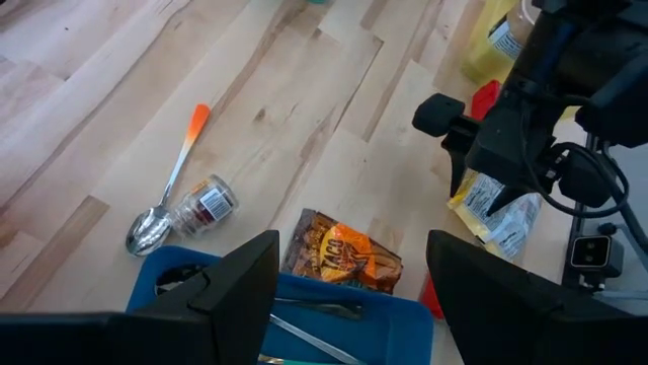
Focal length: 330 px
How long is the small jar near (210, 202) from one end to the other?
=> 2.4 in
Edge to edge, how wide is the small jar near (210, 202)?
=> 1.5 in
How far is the blue tray from where the picture was taken?
=> 13.7 in
